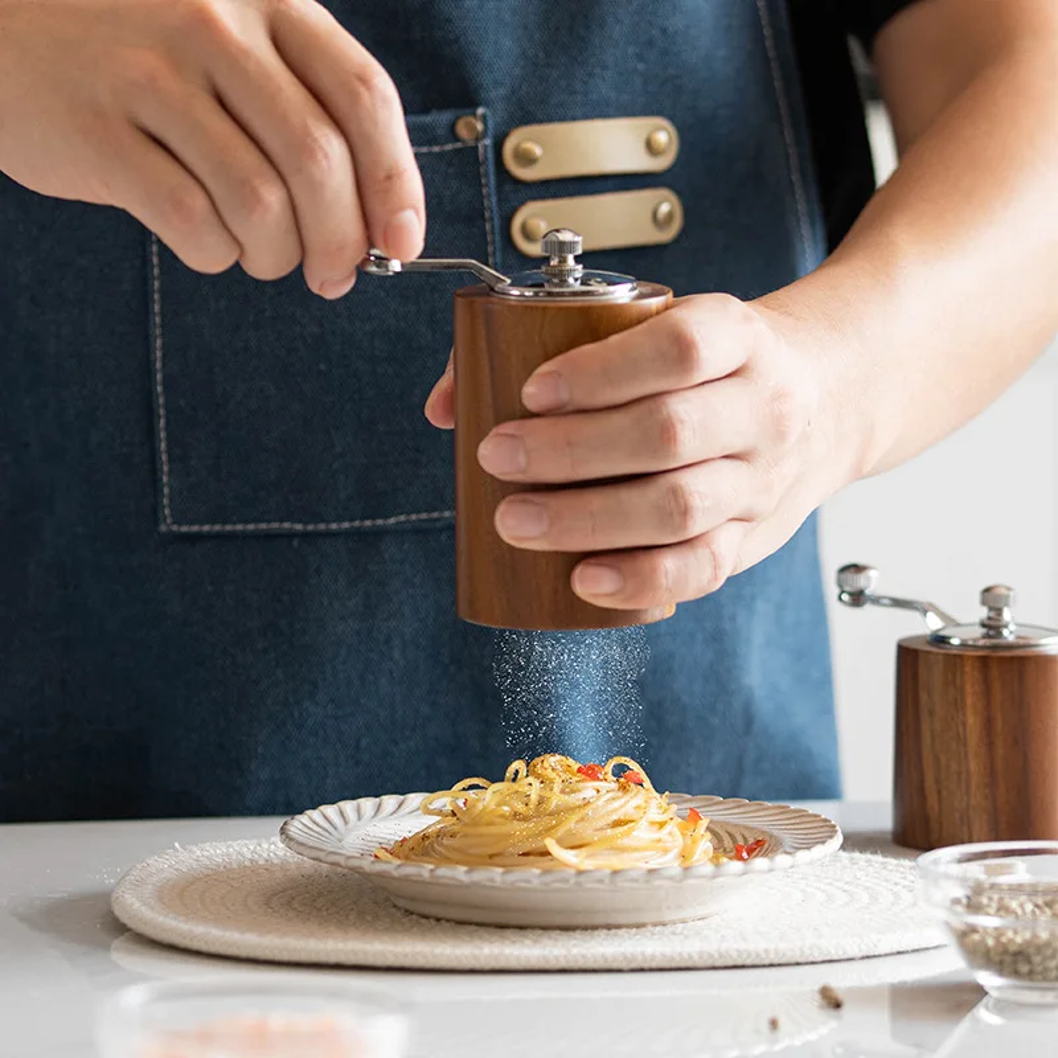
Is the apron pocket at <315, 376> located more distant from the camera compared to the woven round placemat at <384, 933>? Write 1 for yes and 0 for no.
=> 1
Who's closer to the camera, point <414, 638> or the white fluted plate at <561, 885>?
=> The white fluted plate at <561, 885> is closer to the camera.
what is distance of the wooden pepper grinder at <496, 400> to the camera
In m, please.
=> Maybe 0.776 m.
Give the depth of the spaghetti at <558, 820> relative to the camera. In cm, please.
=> Close to 81.1 cm.
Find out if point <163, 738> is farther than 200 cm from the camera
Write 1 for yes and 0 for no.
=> 0
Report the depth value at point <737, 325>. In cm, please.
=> 79.4 cm from the camera.
